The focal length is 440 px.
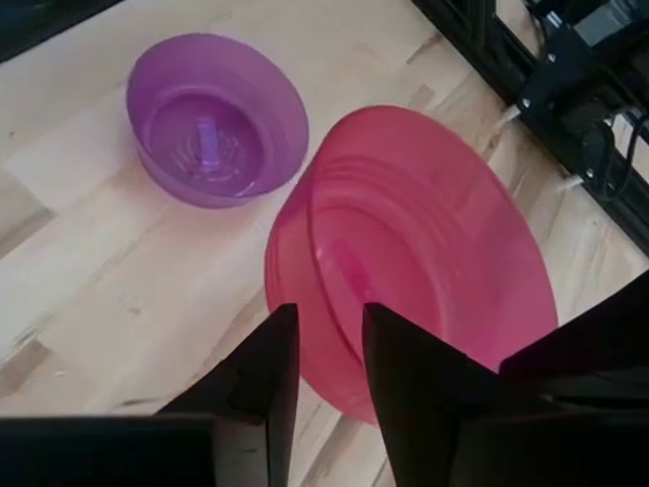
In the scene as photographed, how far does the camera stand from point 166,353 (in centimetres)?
26.1

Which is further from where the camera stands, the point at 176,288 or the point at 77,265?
the point at 176,288

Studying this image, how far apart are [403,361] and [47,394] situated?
8.95 inches

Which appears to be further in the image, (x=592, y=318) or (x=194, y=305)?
(x=194, y=305)

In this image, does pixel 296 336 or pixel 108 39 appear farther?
pixel 108 39

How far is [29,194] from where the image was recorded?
25.0 centimetres

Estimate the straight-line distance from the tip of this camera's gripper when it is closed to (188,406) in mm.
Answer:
56

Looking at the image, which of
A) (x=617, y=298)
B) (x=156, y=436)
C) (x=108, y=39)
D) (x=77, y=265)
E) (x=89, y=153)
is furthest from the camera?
(x=108, y=39)

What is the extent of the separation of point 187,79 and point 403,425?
11.80 inches

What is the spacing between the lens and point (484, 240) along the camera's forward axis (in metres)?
0.217

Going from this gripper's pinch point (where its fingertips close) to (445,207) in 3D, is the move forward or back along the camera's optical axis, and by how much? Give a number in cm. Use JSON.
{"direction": "forward", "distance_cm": 10.3}

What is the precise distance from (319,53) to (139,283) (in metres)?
0.267

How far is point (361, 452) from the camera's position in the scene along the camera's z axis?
302 millimetres

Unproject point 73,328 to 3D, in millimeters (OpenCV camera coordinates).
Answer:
(-143, 48, 240)

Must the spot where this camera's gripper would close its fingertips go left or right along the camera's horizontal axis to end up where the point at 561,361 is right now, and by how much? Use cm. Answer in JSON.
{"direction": "right", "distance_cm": 7.7}

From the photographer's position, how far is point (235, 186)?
1.033 feet

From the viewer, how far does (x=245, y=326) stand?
290mm

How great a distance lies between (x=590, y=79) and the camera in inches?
18.76

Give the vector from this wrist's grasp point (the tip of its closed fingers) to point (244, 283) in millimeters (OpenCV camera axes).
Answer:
(-58, 8, 189)

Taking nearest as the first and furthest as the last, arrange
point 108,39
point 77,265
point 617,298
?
point 617,298 → point 77,265 → point 108,39

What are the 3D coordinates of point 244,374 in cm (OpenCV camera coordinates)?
(-1.3, 2.0, 6.8)

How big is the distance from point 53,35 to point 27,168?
0.338 ft

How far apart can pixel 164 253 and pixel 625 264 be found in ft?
1.702

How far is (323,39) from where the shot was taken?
0.412 meters

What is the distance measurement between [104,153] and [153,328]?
0.391ft

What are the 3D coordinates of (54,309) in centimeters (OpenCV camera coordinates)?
(-15.4, 3.7, 23.9)

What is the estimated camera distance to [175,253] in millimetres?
282
